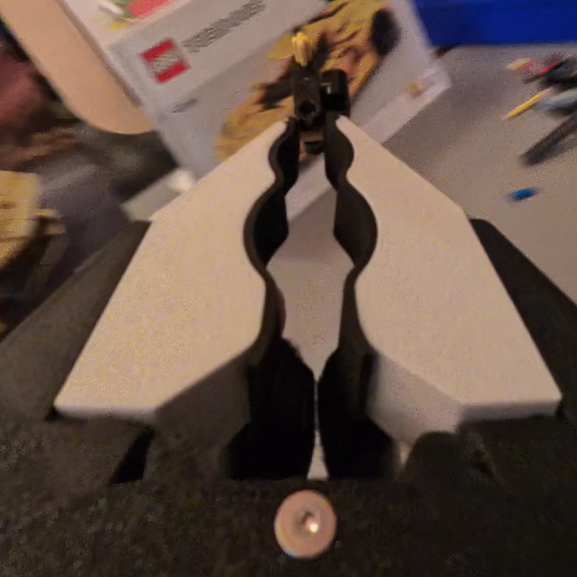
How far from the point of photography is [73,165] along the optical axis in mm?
401

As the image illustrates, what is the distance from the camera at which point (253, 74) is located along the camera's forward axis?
0.37 metres

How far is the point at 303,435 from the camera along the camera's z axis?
0.29 m

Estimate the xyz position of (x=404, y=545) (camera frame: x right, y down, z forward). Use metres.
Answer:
(0.011, 0.023, 0.055)

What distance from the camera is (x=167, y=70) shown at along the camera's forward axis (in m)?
0.34

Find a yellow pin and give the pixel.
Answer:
(301, 43)

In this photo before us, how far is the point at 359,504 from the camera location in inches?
2.26

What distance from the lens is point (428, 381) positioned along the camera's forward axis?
0.07 metres

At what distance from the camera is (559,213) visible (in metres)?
0.31

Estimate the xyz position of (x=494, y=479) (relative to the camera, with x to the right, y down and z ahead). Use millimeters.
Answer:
(24, 21, 64)

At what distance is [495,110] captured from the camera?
41.4 cm
